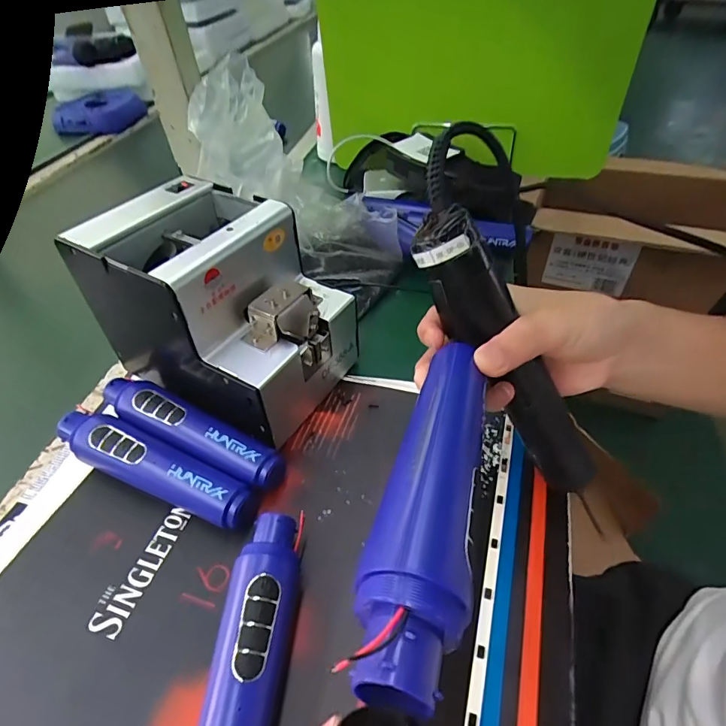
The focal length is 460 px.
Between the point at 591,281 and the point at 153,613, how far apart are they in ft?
3.29

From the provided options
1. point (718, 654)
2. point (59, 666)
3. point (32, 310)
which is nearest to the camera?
point (59, 666)

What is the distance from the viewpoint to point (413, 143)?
56.5 cm

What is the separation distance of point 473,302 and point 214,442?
0.21 m

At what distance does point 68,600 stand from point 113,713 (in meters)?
0.08

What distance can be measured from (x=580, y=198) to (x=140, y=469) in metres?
0.99

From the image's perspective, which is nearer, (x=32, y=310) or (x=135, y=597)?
(x=135, y=597)

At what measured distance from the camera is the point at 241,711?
0.22 meters

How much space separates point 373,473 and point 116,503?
196 mm

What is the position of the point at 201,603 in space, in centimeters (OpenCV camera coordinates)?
(-10.3, 15.3, 29.0)

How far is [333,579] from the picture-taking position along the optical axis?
0.30 metres

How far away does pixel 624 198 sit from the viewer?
39.64 inches

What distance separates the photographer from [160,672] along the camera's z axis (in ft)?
0.87

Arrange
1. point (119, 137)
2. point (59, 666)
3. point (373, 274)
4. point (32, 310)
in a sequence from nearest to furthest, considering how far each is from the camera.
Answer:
point (59, 666), point (373, 274), point (32, 310), point (119, 137)

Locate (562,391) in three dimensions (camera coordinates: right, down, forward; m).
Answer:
(0.131, 0.019, 0.300)

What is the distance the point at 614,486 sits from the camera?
3.266 ft

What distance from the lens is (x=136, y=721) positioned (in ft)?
0.82

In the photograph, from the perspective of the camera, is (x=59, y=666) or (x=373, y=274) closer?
(x=59, y=666)

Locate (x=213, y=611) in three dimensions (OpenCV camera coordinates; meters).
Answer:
(-0.094, 0.156, 0.287)

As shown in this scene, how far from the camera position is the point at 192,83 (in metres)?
0.47

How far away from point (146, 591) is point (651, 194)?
46.50 inches

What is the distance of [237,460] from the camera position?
13.13 inches

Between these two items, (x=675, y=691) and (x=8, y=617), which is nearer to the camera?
(x=8, y=617)
